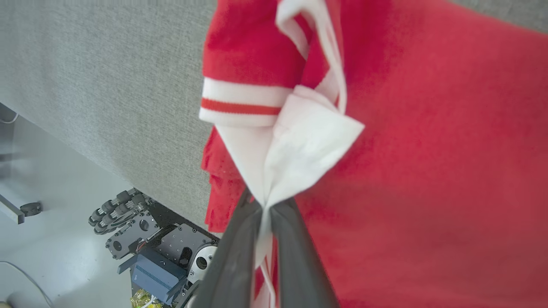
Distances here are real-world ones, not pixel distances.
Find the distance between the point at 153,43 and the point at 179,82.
2.8 cm.
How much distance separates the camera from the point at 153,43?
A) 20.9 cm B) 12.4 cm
B
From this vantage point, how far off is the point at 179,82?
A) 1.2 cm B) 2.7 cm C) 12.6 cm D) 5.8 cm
C
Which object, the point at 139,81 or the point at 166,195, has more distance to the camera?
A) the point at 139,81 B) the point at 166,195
B
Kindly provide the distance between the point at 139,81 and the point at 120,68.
1.9 cm.
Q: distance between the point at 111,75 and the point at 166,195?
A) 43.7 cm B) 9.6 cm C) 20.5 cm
B
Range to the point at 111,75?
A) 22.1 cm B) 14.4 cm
B
